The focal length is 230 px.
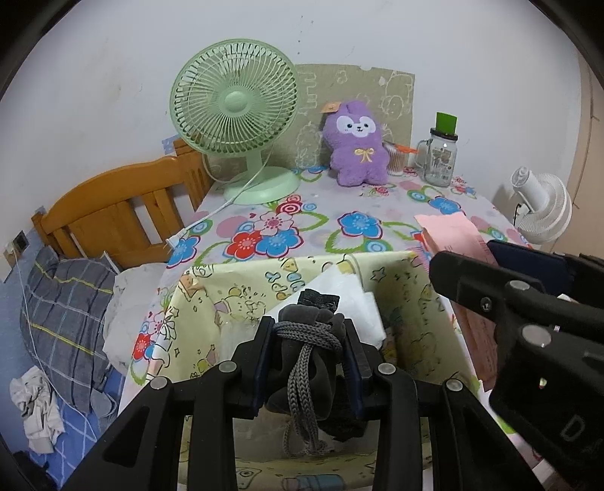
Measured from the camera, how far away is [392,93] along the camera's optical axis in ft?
1.479

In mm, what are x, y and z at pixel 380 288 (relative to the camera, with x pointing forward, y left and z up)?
(194, -66, -21)

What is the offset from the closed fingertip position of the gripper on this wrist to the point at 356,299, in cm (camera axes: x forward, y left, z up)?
(1.5, -3.3, 1.2)

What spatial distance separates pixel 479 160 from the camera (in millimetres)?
564

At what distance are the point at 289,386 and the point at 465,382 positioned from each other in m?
0.103

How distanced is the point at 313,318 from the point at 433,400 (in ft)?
0.200

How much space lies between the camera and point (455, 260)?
7.8 centimetres

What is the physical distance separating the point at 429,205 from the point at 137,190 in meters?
0.758

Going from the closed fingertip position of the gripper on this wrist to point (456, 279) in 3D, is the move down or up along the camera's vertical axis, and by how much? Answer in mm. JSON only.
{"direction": "up", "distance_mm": 29}

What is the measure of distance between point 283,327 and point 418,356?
11.9 cm

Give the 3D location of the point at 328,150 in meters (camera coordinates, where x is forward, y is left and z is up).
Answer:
(0.563, -0.064, 0.300)

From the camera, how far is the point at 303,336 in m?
0.093

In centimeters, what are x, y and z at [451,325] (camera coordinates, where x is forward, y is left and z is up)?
(12.2, -9.3, -3.9)

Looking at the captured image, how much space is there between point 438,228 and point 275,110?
1.083 feet

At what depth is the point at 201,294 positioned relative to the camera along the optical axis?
183 mm

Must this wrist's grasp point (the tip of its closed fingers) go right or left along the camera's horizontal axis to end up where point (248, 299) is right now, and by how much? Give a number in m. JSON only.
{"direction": "left", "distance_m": 0.047}

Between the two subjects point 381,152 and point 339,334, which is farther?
point 381,152

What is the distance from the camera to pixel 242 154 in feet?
1.211

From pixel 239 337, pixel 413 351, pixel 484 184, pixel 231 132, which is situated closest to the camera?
pixel 413 351

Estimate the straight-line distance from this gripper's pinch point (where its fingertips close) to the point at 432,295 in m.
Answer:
0.093

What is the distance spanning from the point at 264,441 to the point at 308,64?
0.671m

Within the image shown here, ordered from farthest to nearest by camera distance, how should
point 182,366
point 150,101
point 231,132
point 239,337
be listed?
point 150,101 > point 231,132 > point 239,337 > point 182,366

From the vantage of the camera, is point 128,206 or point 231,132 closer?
point 231,132

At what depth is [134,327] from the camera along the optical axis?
13.04 inches

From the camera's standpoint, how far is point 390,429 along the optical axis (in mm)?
49

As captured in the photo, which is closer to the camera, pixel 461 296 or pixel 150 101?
pixel 461 296

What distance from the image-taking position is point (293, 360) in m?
0.089
